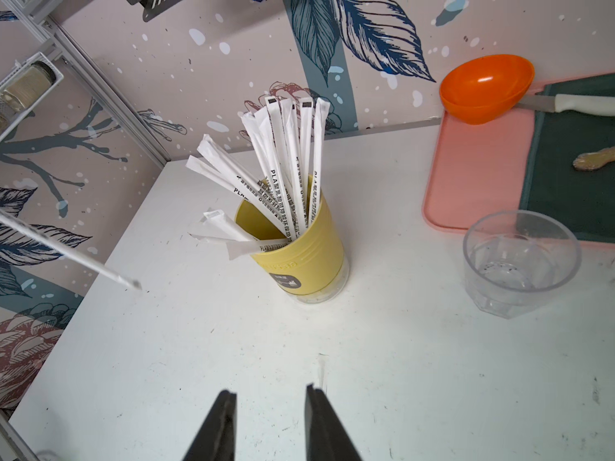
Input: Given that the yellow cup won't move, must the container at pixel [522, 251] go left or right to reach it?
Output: Left.
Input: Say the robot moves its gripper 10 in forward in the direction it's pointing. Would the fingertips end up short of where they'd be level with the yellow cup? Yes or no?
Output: No.
